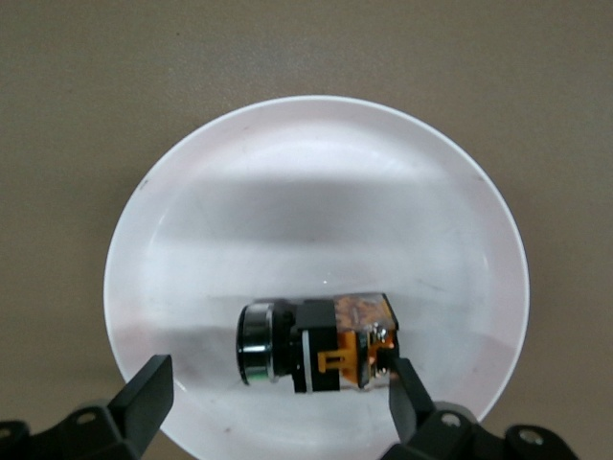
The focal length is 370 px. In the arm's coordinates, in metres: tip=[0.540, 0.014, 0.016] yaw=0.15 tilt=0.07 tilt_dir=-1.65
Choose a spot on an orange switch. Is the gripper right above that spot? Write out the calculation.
Orange switch: at (316, 343)
Spot straight below the gripper: (284, 366)
Gap right in the picture ≈ 0.014 m
Gap up in the picture ≈ 0.017 m
Picture right, in the arm's axes = (cos(yaw), sin(yaw)) = (cos(0.15), sin(0.15)) = (0.989, 0.149)
Picture up, in the arm's axes = (-sin(yaw), cos(yaw)) = (-0.149, 0.989)
Move = gap right × picture right + gap up × picture up = 0.014 × (0.989, 0.149) + 0.017 × (-0.149, 0.989) = (0.011, 0.019) m
New position = tip + move = (0.540, 0.014) + (0.011, 0.019) = (0.551, 0.033) m
Length of the move = √(0.011² + 0.019²) = 0.022 m
Lined up (within 0.02 m)? 0.022 ≥ 0.02, so no
